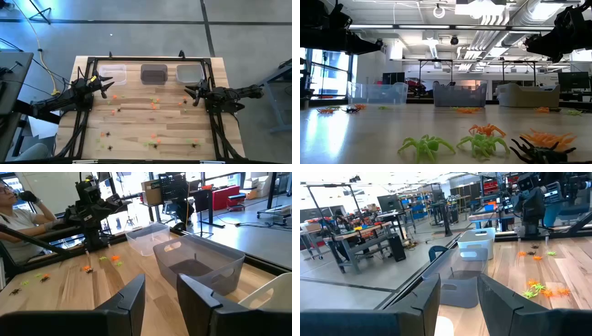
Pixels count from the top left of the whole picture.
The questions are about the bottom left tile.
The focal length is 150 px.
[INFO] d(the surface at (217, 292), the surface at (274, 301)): 90 millimeters
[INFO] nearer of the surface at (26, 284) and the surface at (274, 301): the surface at (274, 301)
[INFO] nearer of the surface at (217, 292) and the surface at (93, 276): the surface at (217, 292)
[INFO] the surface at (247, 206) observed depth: 4112 millimeters
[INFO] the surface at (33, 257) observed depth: 789 millimeters
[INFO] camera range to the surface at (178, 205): 2561 millimeters
